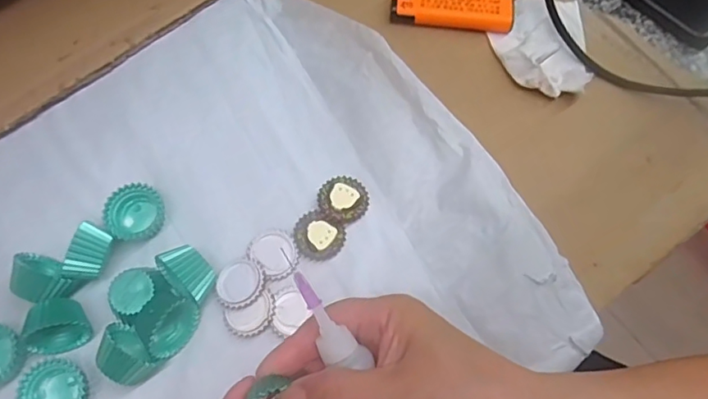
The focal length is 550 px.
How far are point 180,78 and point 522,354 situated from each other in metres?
0.264

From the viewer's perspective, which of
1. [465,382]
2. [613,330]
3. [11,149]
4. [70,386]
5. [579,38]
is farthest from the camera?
[613,330]

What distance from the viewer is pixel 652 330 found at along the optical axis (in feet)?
3.356

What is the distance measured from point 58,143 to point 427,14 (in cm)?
24.7

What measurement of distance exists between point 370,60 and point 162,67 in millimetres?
135

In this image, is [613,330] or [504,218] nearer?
[504,218]

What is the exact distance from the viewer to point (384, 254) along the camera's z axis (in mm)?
312

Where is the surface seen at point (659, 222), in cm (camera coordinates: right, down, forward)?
(18.1, 1.4, 32.8)

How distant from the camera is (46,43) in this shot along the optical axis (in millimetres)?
347

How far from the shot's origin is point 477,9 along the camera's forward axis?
35.9 cm

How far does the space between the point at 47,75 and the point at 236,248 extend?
0.167 m

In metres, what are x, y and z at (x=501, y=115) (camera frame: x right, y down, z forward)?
(0.093, -0.053, 0.348)

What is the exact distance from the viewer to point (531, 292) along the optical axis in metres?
0.298

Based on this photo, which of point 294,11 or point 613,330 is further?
point 613,330

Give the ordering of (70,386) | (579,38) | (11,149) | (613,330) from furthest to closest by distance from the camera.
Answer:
(613,330) → (579,38) → (11,149) → (70,386)

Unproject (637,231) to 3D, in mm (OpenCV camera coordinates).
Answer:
(166, 18, 324)

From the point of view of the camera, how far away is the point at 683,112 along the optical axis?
14.10 inches

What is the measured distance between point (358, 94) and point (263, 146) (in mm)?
66

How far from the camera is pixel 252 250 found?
30.9 cm

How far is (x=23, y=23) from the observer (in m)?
0.352

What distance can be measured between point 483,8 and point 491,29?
14mm

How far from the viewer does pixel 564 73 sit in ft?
1.155

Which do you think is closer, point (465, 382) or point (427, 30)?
point (465, 382)
